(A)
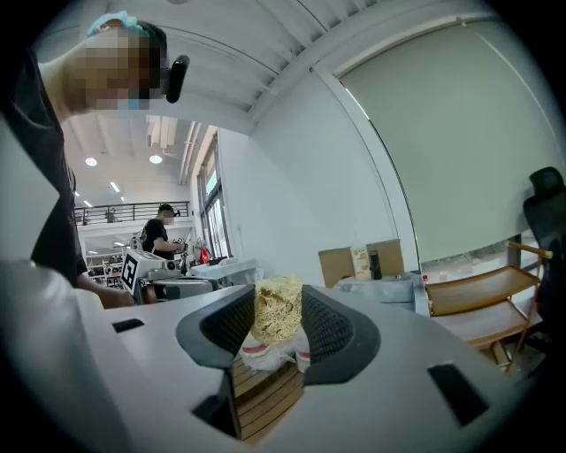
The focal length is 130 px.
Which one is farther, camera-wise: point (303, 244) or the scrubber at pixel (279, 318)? point (303, 244)
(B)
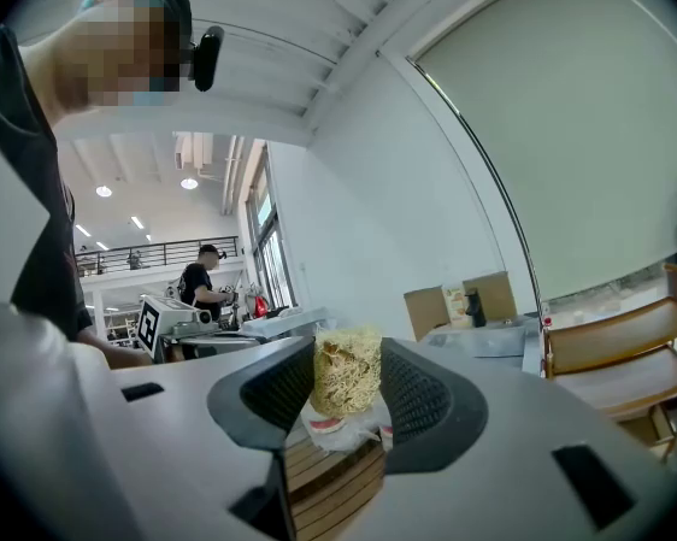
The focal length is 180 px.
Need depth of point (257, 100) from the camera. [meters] 1.277
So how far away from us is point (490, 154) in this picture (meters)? 0.691
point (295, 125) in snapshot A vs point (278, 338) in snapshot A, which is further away point (295, 125) in snapshot A
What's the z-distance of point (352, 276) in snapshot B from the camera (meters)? 1.508
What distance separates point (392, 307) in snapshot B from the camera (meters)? 1.218
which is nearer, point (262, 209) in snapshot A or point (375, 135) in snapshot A point (375, 135) in snapshot A
